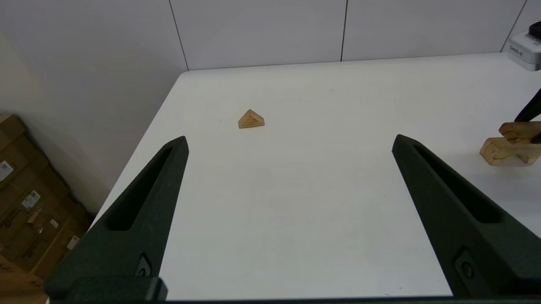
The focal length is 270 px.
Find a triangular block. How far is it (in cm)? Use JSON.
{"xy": [251, 119], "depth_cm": 50.0}
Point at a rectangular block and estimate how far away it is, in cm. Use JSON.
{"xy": [519, 130], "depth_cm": 37.0}
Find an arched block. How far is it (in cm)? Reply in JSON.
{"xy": [495, 152], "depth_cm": 38.0}
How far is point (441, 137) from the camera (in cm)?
45.0
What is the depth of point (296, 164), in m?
0.421
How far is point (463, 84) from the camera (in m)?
0.583
